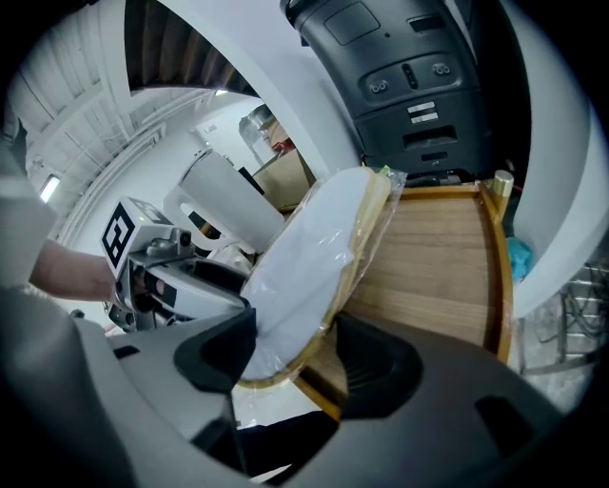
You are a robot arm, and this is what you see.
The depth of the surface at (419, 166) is 16 inches.
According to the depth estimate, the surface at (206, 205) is 10 inches from the camera.
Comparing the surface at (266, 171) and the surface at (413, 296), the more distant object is the surface at (266, 171).
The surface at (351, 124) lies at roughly 26 inches from the camera.
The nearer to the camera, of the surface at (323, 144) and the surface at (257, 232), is the surface at (257, 232).
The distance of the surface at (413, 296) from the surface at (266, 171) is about 33 inches.
